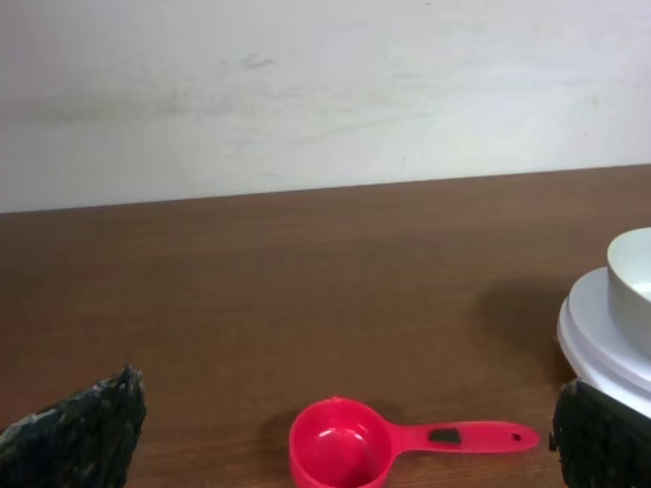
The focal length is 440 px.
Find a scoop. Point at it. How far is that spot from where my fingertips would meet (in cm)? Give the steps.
Where the fingertips would meet: at (352, 401), depth ≈ 9.5 cm
Scoop: at (348, 443), depth ≈ 26.3 cm
Forward = object depth − fingertip depth = 26.3 − 9.5 = 16.8 cm
Right of the fingertips ≈ -0.4 cm
Down from the fingertips ≈ 8.5 cm
Straight-line distance = √(forward² + right² + down²) = √(16.8² + (-0.4)² + 8.5²) = 18.8 cm
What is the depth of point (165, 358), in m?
0.34
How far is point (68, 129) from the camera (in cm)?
54.5
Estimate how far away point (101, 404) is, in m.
0.08
